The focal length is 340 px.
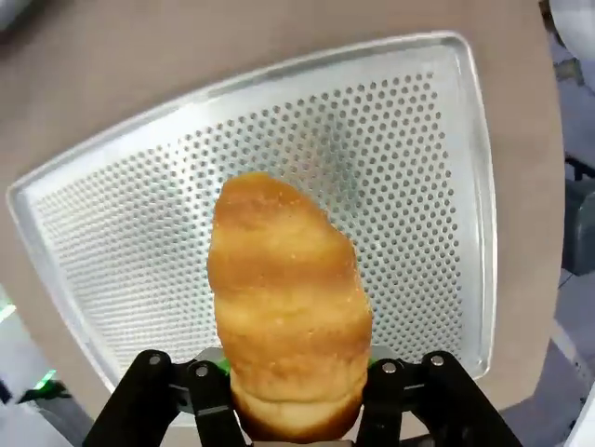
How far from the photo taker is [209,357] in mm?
114

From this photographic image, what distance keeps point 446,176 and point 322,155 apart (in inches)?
3.62

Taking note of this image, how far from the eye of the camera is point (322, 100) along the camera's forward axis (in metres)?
0.210

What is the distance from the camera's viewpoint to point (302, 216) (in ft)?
0.305

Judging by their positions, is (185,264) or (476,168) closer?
(476,168)

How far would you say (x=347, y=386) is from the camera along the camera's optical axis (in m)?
0.088

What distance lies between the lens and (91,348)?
302 mm

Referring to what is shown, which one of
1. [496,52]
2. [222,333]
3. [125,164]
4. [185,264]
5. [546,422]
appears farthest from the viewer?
[546,422]

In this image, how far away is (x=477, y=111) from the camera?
0.199 meters

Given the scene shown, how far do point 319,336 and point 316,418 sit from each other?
2.4 centimetres

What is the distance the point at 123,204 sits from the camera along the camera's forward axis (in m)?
0.245

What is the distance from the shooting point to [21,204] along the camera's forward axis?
246 millimetres

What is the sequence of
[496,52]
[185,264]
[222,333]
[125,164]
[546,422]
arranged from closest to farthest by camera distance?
[222,333], [496,52], [125,164], [185,264], [546,422]

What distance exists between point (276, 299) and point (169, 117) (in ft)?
0.604

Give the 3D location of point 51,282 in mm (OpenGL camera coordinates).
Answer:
(-248, -53, -274)

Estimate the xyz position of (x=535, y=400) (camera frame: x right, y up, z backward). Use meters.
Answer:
(1.440, -1.039, -1.507)

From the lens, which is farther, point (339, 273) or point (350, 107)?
point (350, 107)

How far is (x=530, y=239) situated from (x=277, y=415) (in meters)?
0.260

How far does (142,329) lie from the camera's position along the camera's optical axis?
11.38 inches

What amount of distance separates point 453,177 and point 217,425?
219mm

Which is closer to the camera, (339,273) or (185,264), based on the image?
(339,273)

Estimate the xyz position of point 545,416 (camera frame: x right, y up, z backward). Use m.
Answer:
(1.656, -1.252, -1.576)
